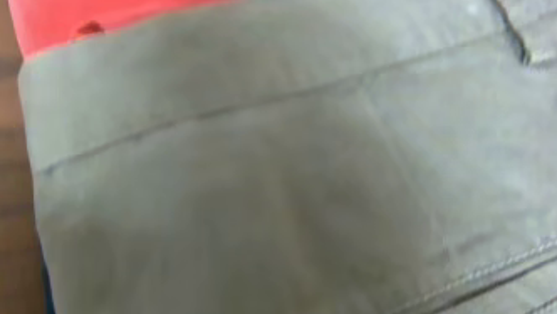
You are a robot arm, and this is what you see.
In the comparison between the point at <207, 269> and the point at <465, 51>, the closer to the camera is the point at <207, 269>.
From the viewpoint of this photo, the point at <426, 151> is 16 cm away.
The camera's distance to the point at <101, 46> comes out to 15 cm.
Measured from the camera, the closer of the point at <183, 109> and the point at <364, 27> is the point at <183, 109>.
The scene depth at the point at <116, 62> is 15 cm.
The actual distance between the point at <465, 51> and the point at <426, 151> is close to 4 cm.
